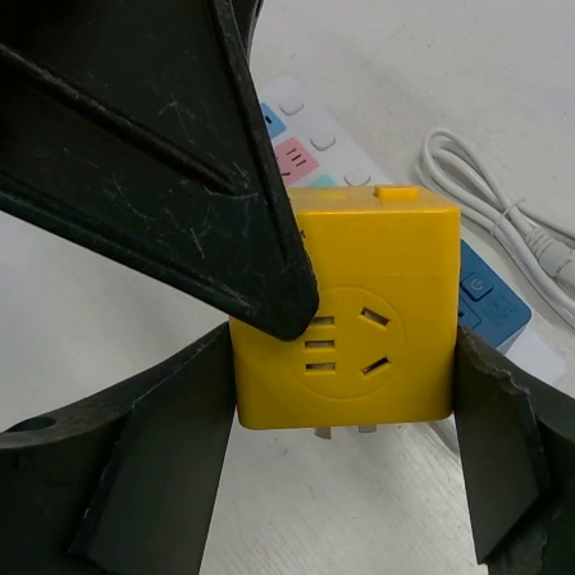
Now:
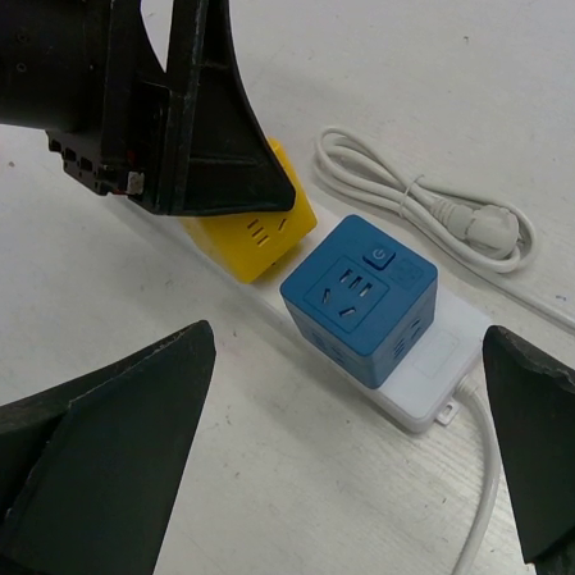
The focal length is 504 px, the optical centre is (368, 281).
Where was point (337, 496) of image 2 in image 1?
[376, 495]
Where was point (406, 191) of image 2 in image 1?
[504, 212]
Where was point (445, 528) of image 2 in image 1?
[472, 552]
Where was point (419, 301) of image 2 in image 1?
[507, 341]
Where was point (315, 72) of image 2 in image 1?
[432, 62]
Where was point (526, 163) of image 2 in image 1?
out of view
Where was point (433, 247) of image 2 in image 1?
[516, 273]
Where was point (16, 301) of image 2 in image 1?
hidden
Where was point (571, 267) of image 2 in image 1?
out of view
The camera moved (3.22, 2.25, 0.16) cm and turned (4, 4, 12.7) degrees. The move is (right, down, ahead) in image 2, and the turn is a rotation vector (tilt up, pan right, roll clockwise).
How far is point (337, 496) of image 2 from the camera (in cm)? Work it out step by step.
Match in image 1: (376, 495)
Lens distortion: small
Corrected for the turn = (376, 495) rotated by (-4, -4, -12.7) degrees = (393, 534)
Disparity in x = 393 − 337 = 56 px
Pixels from centre = 393 − 368 = 25 px
Depth = (focal length × move right − pixels from centre × move ahead) / disparity = (504 × 3.22 − 25 × 0.16) / 56 = (1622.88 − 4) / 56 = 1618.88 / 56 = 28.9 cm
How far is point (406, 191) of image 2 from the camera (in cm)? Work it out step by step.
Match in image 1: (504, 212)
Lens distortion: small
Corrected for the turn = (504, 212) rotated by (-4, -4, -12.7) degrees = (452, 224)
Disparity in x = 452 − 406 = 46 px
Pixels from centre = 452 − 368 = 84 px
Depth = (focal length × move right − pixels from centre × move ahead) / disparity = (504 × 3.22 − 84 × 0.16) / 46 = (1622.88 − 13.44) / 46 = 1609.44 / 46 = 35.0 cm
